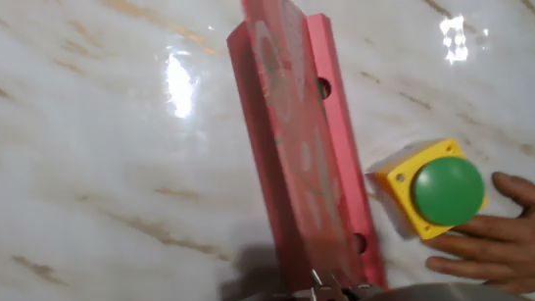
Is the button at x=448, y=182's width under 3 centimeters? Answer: No
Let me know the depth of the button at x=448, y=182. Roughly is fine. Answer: Approximately 38 centimeters
